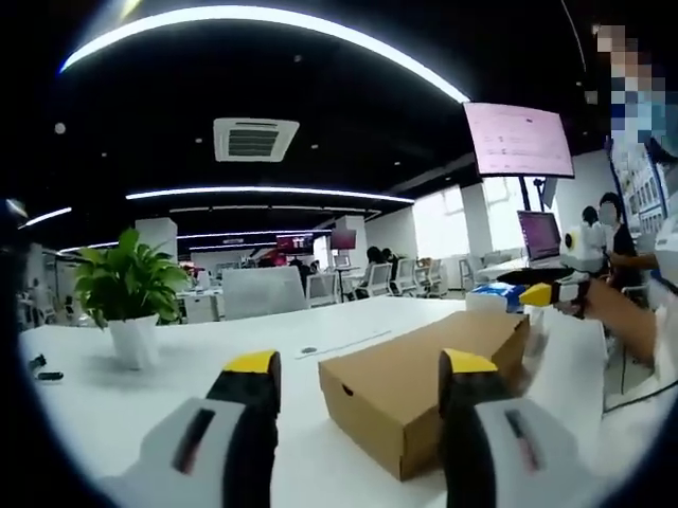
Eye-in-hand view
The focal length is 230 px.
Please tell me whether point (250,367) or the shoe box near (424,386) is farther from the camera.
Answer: the shoe box near (424,386)
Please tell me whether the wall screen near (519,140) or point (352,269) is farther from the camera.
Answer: point (352,269)
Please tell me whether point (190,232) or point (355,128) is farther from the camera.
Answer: point (190,232)
